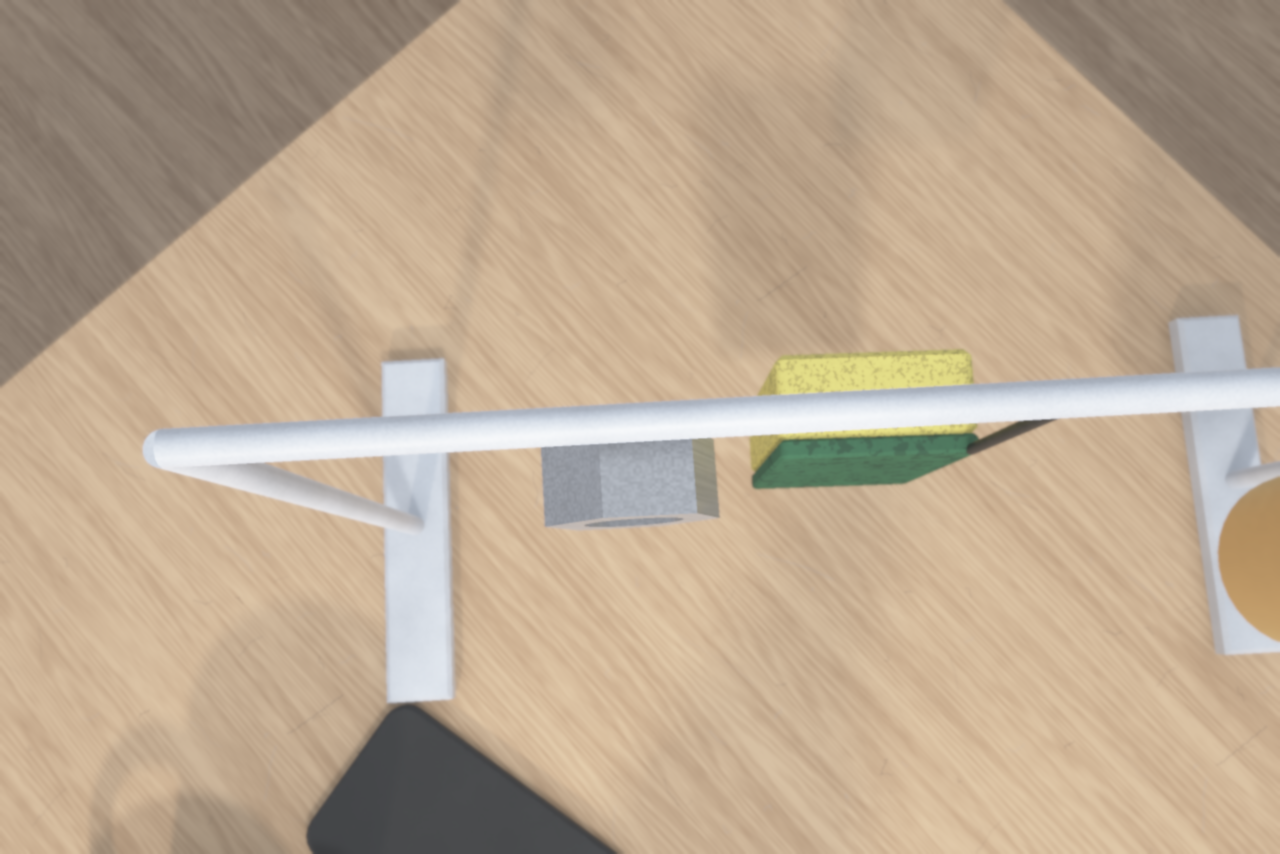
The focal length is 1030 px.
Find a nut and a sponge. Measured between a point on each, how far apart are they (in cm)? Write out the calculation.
Nut: pixel (629, 484), depth ≈ 23.7 cm
Sponge: pixel (861, 446), depth ≈ 31.1 cm
Gap across the image ≈ 7.0 cm
Depth gap = 31.1 − 23.7 = 7.4 cm
Distance = √(gap across the image² + depth gap²) = √(7.0² + 7.4²) = 10.2 cm
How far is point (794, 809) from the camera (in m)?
0.47
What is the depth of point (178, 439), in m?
0.22
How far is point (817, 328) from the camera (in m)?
0.51
